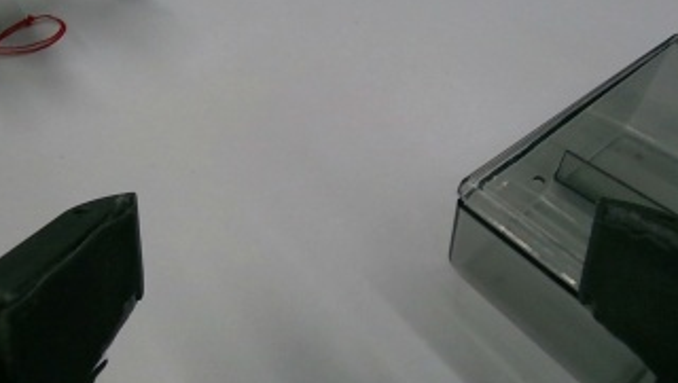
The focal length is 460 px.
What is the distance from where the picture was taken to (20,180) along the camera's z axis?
0.732 ft

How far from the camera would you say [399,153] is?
0.21 m

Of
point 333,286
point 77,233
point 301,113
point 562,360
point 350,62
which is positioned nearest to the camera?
point 77,233

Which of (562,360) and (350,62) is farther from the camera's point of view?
(350,62)

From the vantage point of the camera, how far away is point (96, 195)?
21.2 cm

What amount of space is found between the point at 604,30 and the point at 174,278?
0.26 m

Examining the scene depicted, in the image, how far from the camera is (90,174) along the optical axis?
0.22 m

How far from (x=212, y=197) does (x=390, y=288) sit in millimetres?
89

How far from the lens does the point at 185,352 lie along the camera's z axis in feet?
0.54

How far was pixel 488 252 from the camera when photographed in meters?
0.14

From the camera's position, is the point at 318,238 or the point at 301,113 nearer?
the point at 318,238

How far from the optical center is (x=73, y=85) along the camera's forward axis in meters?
0.27

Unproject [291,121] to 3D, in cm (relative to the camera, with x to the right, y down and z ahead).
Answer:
(-2.5, -3.6, 23.4)

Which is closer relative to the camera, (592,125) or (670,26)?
(592,125)

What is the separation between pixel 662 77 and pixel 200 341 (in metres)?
0.21

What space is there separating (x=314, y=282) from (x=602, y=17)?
0.756ft

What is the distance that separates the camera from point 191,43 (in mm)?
288

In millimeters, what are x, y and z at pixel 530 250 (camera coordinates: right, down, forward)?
(53, 16, 130)

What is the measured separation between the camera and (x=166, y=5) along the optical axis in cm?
32.3

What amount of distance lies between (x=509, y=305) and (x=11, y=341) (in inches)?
5.58

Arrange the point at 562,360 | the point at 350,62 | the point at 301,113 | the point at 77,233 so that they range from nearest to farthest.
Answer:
the point at 77,233 → the point at 562,360 → the point at 301,113 → the point at 350,62

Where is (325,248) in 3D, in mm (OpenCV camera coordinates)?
(-6, 23, 186)
